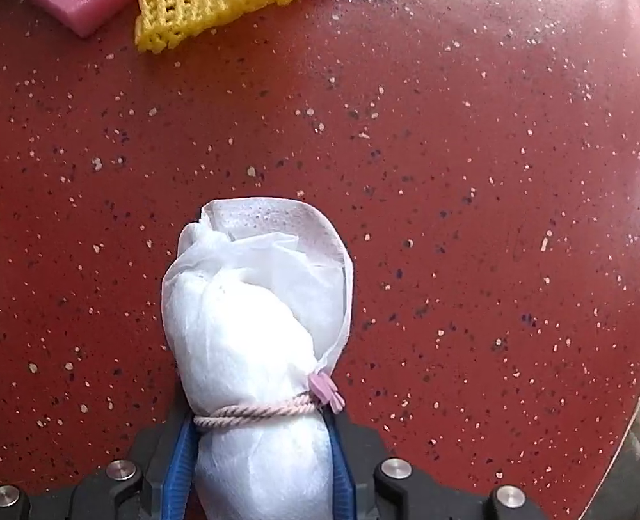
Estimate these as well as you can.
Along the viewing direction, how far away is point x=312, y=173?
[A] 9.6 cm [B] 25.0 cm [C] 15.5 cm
C
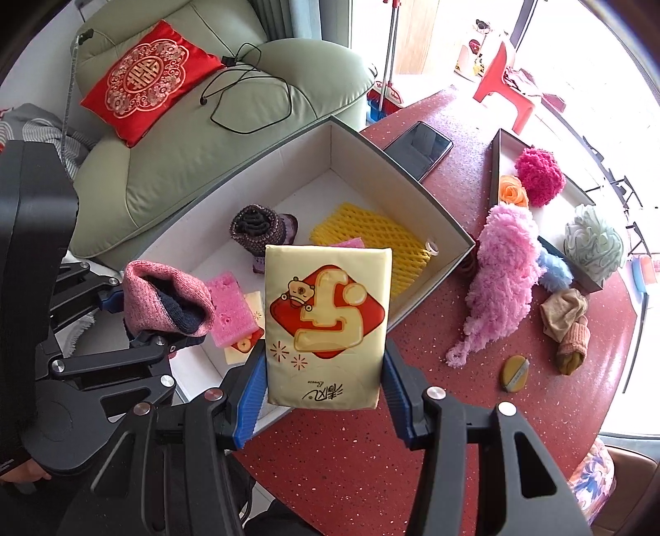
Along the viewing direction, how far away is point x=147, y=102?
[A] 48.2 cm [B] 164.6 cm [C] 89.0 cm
A
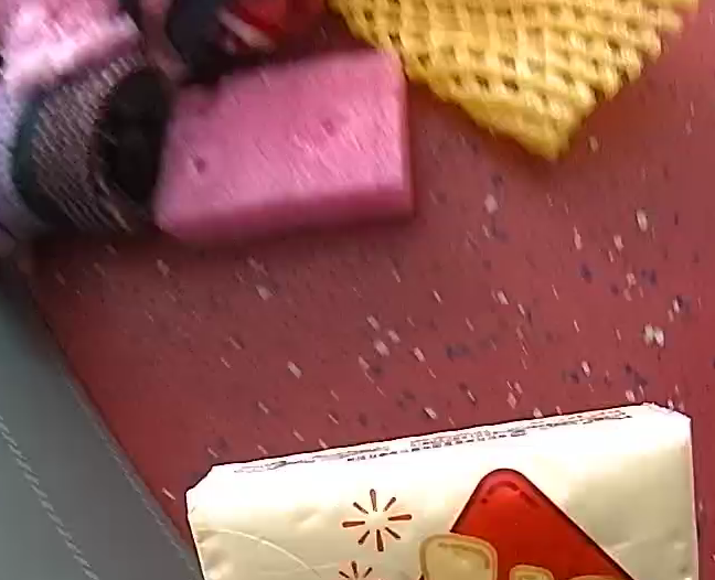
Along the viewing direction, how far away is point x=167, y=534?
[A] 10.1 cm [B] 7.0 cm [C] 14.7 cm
C
